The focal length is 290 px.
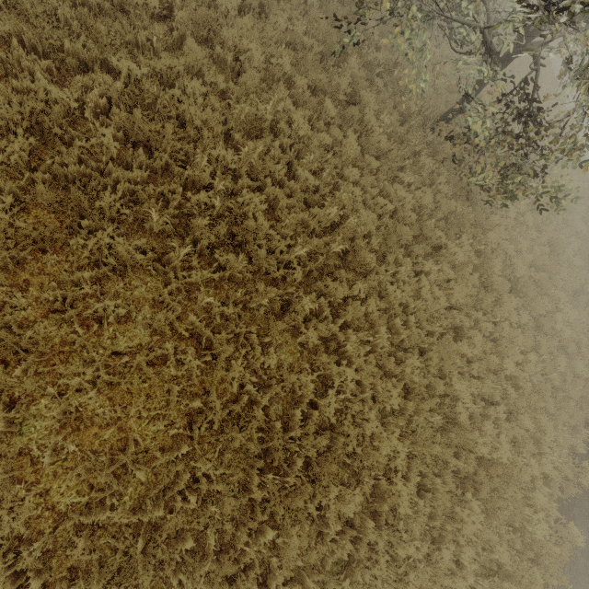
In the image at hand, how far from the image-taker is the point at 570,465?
8492 mm

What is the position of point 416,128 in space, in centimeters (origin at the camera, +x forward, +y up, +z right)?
(959, 541, 397)

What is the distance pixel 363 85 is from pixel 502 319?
7.73 meters

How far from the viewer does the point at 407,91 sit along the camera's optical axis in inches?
373

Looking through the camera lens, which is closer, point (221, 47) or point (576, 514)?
point (221, 47)

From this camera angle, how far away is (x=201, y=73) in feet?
19.7

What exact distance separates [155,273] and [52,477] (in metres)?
2.87

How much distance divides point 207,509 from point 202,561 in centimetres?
63

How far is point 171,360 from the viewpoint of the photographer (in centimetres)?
423

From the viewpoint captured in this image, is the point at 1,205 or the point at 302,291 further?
the point at 302,291

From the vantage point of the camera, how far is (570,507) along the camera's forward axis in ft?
27.6

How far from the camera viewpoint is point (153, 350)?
443 centimetres

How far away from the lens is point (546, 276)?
11.0 m

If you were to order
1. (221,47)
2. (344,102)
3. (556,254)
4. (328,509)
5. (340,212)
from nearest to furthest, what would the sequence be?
(328,509), (340,212), (221,47), (344,102), (556,254)

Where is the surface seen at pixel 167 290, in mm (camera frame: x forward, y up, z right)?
(4660, 66, -2002)

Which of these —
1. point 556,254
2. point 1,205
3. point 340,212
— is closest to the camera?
point 1,205

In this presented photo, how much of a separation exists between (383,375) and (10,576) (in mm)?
6053

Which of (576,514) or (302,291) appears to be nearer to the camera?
(302,291)

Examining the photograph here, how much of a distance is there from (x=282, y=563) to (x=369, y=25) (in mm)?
14030

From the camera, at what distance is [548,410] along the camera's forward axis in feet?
28.2

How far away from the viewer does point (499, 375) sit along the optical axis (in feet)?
27.4

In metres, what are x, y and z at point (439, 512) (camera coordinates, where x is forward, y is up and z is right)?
(5.72, -4.23, 2.81)

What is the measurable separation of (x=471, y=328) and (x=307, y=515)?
263 inches
